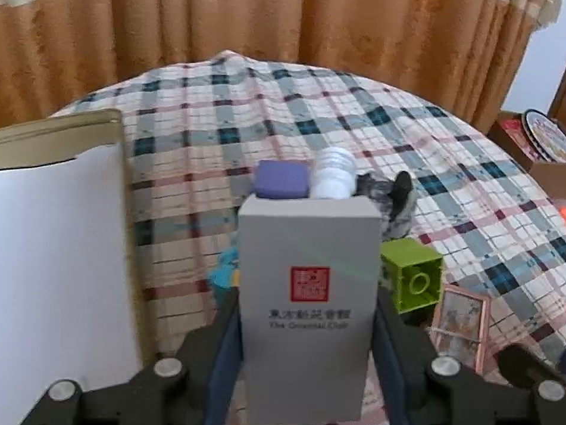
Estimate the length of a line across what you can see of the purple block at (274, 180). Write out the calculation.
True size ≈ 4.2 cm
Opposite edges: (253, 180), (309, 180)
Size in the image = 309 - 253 = 56 px
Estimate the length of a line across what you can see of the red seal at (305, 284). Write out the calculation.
True size ≈ 1.1 cm
Opposite edges: (290, 284), (328, 284)
Size in the image = 328 - 290 = 38 px
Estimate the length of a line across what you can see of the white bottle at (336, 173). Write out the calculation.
True size ≈ 3.5 cm
Opposite edges: (310, 172), (357, 174)
Size in the image = √((357 - 310)² + (174 - 172)²) = 47 px
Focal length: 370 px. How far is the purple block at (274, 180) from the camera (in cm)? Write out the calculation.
Depth = focal length × true size / size in the image = 370 × 4.2 / 56 = 27.8 cm
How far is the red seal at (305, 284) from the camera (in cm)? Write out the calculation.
Depth = focal length × true size / size in the image = 370 × 1.1 / 38 = 10.7 cm
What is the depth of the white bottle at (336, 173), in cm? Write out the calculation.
Depth = focal length × true size / size in the image = 370 × 3.5 / 47 = 27.6 cm
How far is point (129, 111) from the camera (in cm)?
34.3
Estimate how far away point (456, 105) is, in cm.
79.6
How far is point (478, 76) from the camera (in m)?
0.756
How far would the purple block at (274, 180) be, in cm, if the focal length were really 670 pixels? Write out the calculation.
Depth = focal length × true size / size in the image = 670 × 4.2 / 56 = 50.2 cm
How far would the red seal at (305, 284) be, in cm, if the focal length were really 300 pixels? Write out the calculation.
Depth = focal length × true size / size in the image = 300 × 1.1 / 38 = 8.7 cm
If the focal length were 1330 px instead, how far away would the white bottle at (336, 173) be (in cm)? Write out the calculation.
Depth = focal length × true size / size in the image = 1330 × 3.5 / 47 = 99.0 cm
